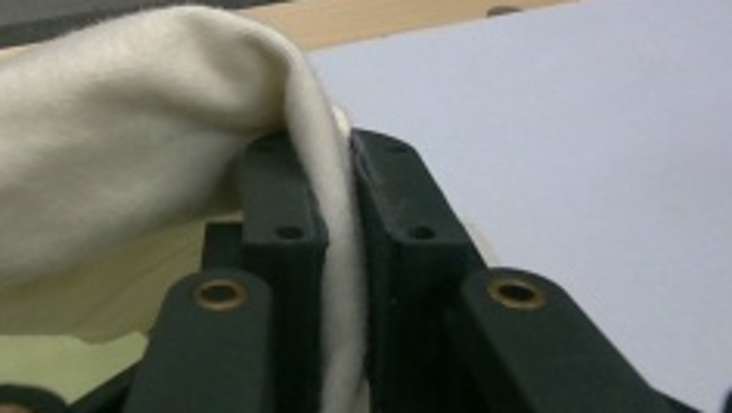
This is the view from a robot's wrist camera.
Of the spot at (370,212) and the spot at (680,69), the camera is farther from the spot at (680,69).
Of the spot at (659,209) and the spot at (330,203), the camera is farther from the spot at (659,209).
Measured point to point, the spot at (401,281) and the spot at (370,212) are 0.5 in apart.
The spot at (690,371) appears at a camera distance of 13.8 in.
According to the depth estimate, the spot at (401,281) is 3.1 in from the camera.
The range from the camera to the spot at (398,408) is 3.4 in.
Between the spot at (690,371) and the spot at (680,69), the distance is 11.1 in.
